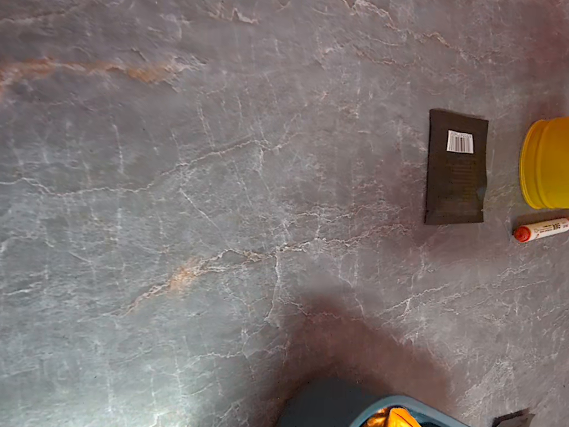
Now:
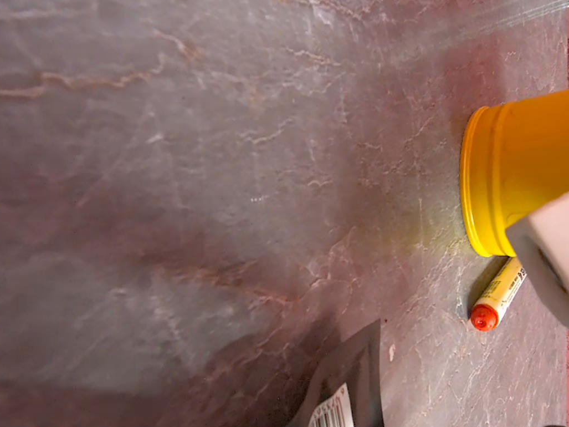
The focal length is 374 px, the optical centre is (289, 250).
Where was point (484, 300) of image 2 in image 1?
[526, 225]
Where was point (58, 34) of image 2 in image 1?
[396, 50]
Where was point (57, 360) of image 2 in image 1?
[379, 130]
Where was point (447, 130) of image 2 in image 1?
[516, 123]
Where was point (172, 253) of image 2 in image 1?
[405, 118]
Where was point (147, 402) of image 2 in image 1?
[391, 157]
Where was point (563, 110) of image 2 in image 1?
out of view
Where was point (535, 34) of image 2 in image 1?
out of view
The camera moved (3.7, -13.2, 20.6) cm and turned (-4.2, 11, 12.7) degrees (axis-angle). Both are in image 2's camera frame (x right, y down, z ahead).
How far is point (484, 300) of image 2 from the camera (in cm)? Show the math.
Same point in image 1: (526, 225)
Lens distortion: small
Corrected for the turn = (526, 225) rotated by (4.2, -11, -12.7) degrees = (425, 161)
Disparity in y = 161 - 300 = -139 px
Pixels from centre = 161 - 250 = -89 px
Depth = (focal length * move down - pixels from centre * move ahead) / disparity = (374 * (-13.2) - (-89) * 20.6) / (-139) = (-4936.8 - (-1833.4)) / (-139) = -3103.4 / (-139) = 22.3 cm
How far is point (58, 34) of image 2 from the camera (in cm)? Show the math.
Same point in image 1: (396, 50)
Lens distortion: small, but non-square pixels can throw off triangulation
Depth by eye: about 7.2 cm
